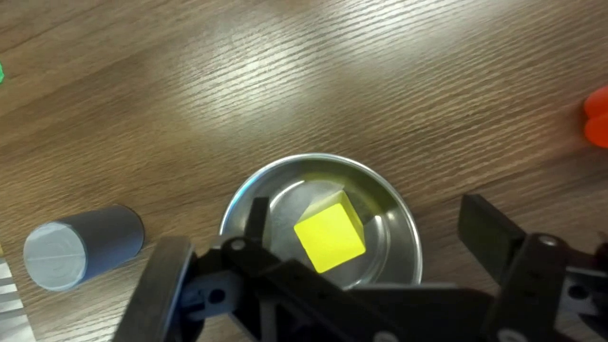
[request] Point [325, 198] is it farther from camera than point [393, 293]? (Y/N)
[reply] Y.
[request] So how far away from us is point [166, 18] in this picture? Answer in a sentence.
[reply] Looking through the camera, point [166, 18] is about 270 millimetres away.
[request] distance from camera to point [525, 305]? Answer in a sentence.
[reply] Point [525, 305] lies at roughly 80 millimetres from the camera.
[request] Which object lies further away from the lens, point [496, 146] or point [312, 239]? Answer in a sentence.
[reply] Ranking point [496, 146] and point [312, 239] by depth, the farther comes out as point [496, 146].
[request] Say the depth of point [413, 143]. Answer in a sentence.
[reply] In camera coordinates, point [413, 143] has a depth of 246 millimetres.
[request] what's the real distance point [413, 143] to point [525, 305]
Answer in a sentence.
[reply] Going straight from point [413, 143] to point [525, 305] covers 176 millimetres.
